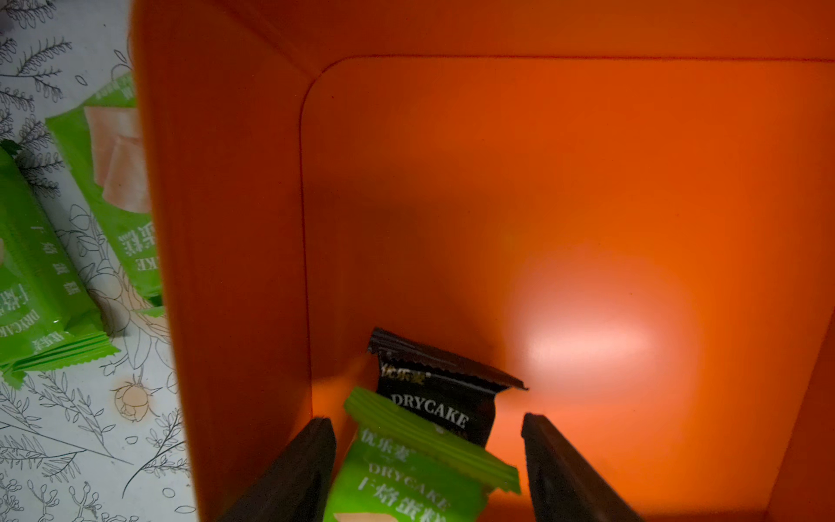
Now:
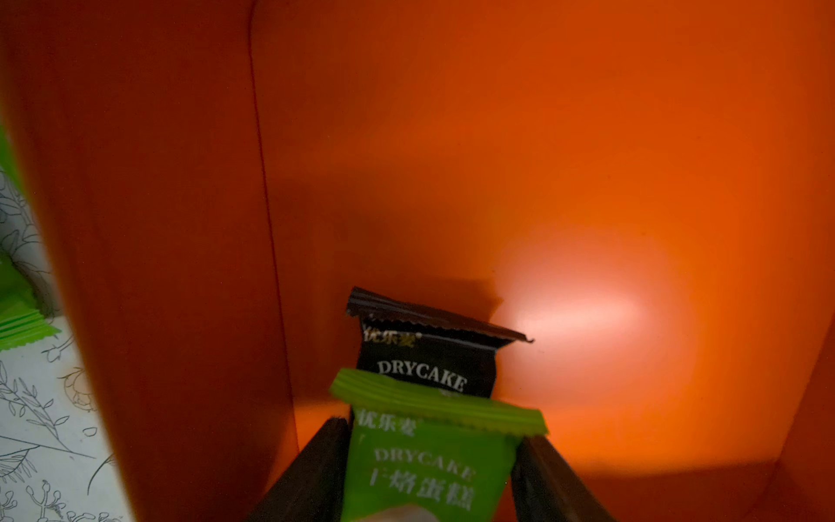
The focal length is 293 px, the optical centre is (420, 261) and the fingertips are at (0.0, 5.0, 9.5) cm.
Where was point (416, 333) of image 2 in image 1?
[426, 373]
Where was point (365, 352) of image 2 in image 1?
[381, 385]
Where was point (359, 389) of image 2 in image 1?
[368, 411]
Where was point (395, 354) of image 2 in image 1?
[407, 389]
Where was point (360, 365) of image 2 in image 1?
[378, 392]
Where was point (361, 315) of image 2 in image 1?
[380, 353]
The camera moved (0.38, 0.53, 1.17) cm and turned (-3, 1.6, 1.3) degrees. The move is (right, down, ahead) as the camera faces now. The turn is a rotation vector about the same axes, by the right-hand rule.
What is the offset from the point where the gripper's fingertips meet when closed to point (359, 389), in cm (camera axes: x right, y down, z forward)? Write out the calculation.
Match in image 1: (368, 411)
Lens distortion: small
Corrected for the turn = (368, 411) rotated by (3, -1.6, -1.3) degrees = (364, 394)
Disparity in x = 364 - 359 = 5 px, too small to triangulate
Depth: about 7.5 cm
Right of the camera: about -1.6 cm
Down from the camera: about 3.1 cm
Offset = (right, down, depth) - fingertips = (-1.6, 3.1, 7.5) - (0.0, 5.0, 9.5) = (-1.6, -1.9, -2.0) cm
Between the fingers? no
